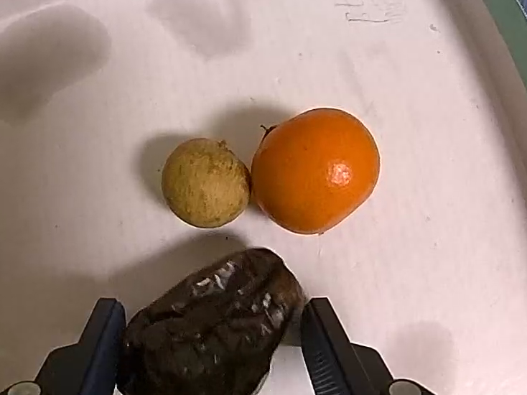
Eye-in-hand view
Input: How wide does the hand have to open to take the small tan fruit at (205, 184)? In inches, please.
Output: 0.9 in
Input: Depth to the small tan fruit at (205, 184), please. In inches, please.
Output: 4.5 in
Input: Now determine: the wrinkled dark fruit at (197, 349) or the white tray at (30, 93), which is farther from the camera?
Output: The white tray
